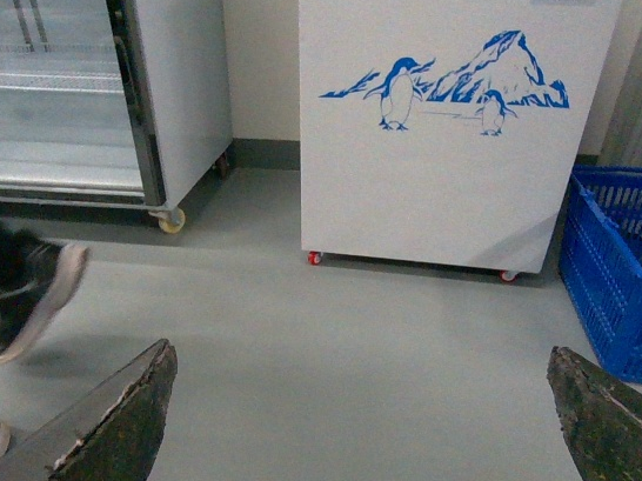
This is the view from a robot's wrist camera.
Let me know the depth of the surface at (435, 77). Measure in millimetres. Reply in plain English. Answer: The camera sees the surface at (435, 77) at a depth of 830 millimetres.
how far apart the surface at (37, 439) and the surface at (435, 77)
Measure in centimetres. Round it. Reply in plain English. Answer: The 3D distance between the surface at (37, 439) and the surface at (435, 77) comes to 86 centimetres.
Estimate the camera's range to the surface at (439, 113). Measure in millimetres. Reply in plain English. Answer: The surface at (439, 113) is at a depth of 858 millimetres.
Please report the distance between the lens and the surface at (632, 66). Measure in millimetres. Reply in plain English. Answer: The estimated depth of the surface at (632, 66) from the camera is 1143 millimetres.
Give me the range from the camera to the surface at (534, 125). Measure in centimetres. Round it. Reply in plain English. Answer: In camera coordinates, the surface at (534, 125) has a depth of 84 centimetres.
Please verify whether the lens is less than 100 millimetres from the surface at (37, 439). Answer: Yes
